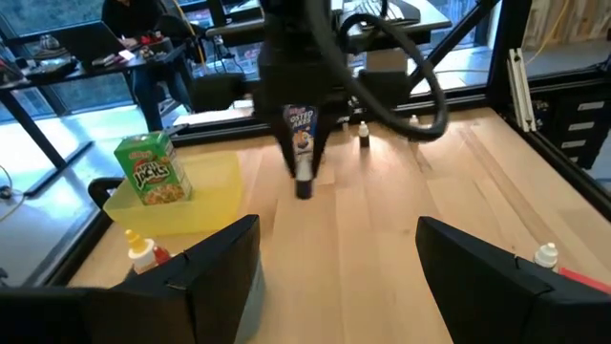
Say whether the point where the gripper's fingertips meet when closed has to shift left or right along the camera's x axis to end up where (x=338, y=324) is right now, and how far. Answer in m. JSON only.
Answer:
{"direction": "right", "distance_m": 0.022}

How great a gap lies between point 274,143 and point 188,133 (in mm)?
241

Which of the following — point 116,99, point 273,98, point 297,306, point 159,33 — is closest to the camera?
point 273,98

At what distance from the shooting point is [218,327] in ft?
0.240

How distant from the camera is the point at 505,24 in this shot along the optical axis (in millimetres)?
540

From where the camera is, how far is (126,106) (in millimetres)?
3585

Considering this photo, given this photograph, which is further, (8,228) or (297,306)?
(8,228)

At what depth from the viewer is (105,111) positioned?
3.596m

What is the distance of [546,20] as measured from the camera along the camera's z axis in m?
2.881

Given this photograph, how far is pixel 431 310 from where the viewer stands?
12.59 inches

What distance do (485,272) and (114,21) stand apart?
9.102ft

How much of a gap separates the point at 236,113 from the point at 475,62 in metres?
2.705

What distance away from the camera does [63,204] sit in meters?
2.216

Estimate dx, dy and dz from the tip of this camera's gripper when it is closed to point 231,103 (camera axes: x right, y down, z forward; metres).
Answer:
(-0.076, -0.080, 0.154)

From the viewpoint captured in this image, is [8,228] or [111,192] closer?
[111,192]

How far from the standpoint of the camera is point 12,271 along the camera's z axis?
1.729m

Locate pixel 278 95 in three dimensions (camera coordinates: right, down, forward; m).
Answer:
(-0.021, -0.054, 0.211)

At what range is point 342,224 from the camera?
1.433ft

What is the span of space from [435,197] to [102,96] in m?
4.048

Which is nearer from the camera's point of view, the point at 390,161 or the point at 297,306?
the point at 297,306

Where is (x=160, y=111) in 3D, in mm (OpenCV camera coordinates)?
(-1327, -573, 2765)

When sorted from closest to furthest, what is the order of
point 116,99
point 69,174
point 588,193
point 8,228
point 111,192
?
point 588,193 < point 111,192 < point 8,228 < point 69,174 < point 116,99

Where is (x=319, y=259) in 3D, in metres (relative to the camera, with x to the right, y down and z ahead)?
(0.014, 0.108, 0.396)

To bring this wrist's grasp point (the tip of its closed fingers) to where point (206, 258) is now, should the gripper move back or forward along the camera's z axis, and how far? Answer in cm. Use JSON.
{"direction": "back", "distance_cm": 3.8}

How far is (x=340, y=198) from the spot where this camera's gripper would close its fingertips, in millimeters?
375

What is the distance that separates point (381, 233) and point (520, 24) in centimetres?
45.8

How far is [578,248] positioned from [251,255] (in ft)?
1.361
